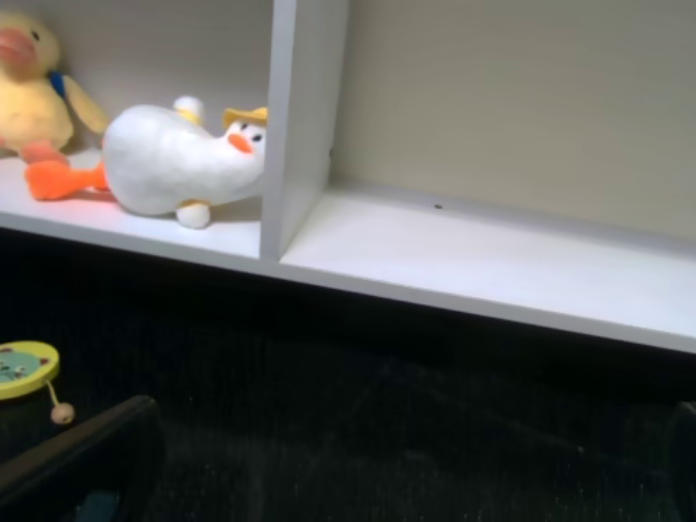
1. Does hugging the left side of the frame give more or less clearance from the white goose plush at (183,160) than hugging the right side?
less
2. If a sideways scanning beam hits the yellow duckling at (0,80) after the white goose plush at (183,160), is it travelling toward the left or right?
left
3. Relative to the yellow duckling at (0,80), is steering to the right a move toward or away from it?
away from
4. Taking image rows numbered from the bottom, is the row of the yellow duckling at (0,80) minus the row of the white goose plush at (183,160) negative or positive?
positive
